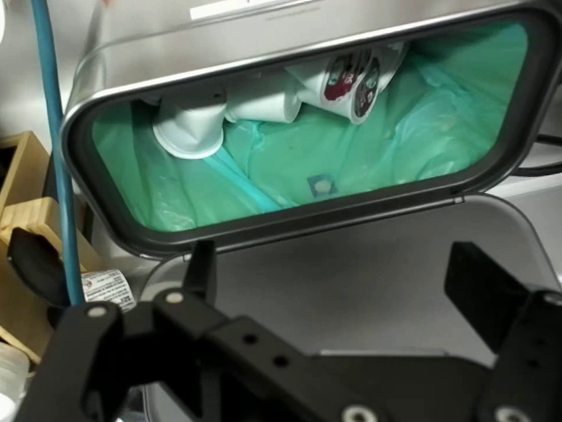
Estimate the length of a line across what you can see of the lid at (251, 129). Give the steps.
Actual span ≈ 24.2 cm
Opposite edges: (63, 129), (537, 129)
Span in pixels = 537 - 63 = 474 px
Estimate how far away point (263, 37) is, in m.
0.192
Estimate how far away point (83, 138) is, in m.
0.199
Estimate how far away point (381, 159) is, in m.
0.282
